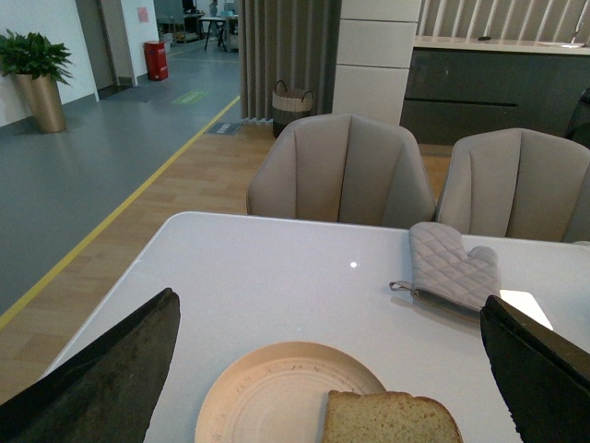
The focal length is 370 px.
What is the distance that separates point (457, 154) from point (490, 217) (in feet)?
0.621

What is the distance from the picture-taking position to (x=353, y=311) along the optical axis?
593mm

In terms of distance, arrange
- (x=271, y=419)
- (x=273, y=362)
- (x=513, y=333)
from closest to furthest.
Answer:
(x=513, y=333) → (x=271, y=419) → (x=273, y=362)

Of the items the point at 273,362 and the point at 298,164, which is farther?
the point at 298,164

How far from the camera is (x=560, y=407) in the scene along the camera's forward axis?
74 millimetres

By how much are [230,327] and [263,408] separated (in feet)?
0.487

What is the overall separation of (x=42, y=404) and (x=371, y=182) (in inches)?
37.59

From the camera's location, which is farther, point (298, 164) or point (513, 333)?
point (298, 164)

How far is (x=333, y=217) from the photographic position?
104.7 cm

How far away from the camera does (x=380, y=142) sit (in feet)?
3.082

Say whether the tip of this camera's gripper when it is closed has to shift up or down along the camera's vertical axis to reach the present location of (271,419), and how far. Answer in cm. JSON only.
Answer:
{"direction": "down", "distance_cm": 20.5}

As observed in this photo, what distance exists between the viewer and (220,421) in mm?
423

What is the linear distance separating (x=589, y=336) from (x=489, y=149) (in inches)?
19.43

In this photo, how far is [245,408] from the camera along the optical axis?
44.1cm

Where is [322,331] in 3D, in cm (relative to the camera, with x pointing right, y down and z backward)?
(4.2, 15.9, -55.6)

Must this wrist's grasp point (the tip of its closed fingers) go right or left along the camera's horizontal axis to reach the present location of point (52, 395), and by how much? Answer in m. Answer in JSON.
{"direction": "left", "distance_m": 0.050}

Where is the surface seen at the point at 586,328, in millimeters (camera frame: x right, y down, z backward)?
(455, 158, -567)

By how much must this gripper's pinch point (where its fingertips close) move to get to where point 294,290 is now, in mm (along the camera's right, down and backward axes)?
(-9, 88, -536)

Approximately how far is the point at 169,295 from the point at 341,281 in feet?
1.907

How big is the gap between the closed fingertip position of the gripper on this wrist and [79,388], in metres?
0.060

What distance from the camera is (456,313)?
22.89 inches

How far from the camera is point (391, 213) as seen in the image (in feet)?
3.161

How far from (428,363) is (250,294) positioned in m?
0.295

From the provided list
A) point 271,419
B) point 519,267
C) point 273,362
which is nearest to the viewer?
point 271,419

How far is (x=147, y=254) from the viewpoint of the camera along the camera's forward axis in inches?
28.23

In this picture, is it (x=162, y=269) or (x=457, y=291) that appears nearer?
(x=457, y=291)

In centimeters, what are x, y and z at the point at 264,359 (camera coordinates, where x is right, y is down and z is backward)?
(-4.0, 17.5, -48.4)
